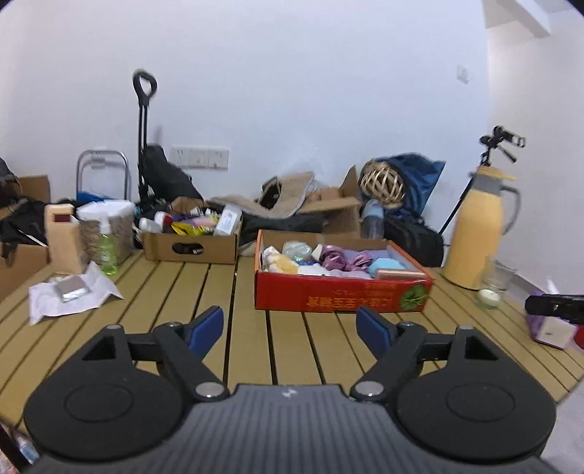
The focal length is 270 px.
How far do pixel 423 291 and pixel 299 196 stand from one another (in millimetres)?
488

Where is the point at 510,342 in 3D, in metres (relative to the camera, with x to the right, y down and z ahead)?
(0.430, 0.192, 0.377)

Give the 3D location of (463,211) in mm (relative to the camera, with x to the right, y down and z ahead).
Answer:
(443, -83, 595)

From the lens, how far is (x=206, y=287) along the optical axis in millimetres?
496

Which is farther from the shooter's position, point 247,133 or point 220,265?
point 247,133

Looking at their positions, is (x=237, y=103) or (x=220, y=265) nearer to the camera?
(x=220, y=265)

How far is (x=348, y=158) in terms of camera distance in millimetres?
1173

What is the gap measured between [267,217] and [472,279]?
0.568 meters

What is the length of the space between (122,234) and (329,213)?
591 mm

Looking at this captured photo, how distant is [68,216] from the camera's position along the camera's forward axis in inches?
15.99

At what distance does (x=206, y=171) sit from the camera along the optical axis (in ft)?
3.655

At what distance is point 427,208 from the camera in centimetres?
130.4

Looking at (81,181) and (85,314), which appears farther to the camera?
(81,181)

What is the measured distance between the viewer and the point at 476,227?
1.829ft

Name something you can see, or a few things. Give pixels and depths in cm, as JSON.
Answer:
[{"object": "red box", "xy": [339, 291], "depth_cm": 44.3}, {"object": "yellow jug", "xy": [474, 233], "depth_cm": 56.3}, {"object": "brown carton", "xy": [192, 248], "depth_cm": 57.7}, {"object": "slatted wooden counter", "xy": [204, 291], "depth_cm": 48.1}]

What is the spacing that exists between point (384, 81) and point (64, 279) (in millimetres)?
1396

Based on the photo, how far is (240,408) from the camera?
0.173ft

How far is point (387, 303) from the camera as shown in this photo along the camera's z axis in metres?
0.462
